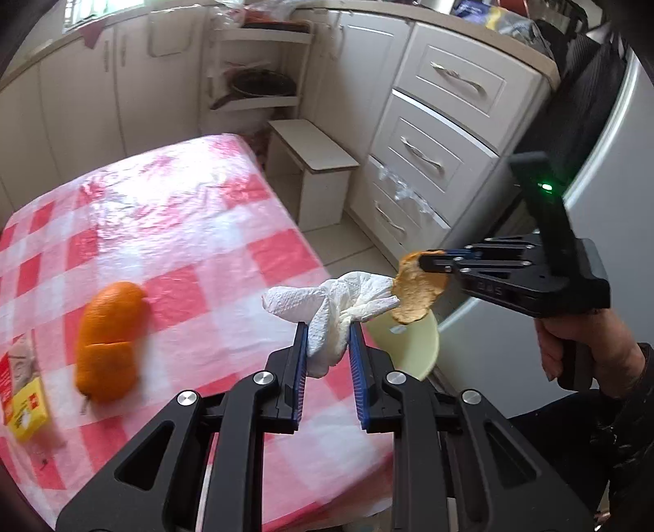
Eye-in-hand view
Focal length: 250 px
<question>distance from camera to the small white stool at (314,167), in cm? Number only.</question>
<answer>66.5</answer>
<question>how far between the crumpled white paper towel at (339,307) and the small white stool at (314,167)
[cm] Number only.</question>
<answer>61.2</answer>
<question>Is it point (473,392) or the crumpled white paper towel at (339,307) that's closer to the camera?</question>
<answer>point (473,392)</answer>
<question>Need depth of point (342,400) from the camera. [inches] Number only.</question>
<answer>6.6</answer>
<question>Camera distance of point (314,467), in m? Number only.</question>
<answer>0.132</answer>
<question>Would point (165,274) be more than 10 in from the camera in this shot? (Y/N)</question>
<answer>N.</answer>
